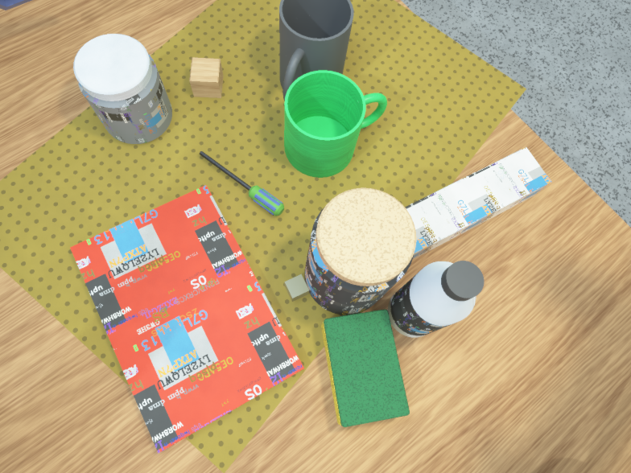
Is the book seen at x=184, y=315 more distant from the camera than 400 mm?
yes

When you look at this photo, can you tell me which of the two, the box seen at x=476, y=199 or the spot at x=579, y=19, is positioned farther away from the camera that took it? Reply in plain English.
I think the spot at x=579, y=19.

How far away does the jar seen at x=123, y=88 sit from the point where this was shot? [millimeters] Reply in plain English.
I'd estimate 459 mm.

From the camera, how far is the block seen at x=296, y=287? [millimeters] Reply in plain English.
Roughly 488 mm.

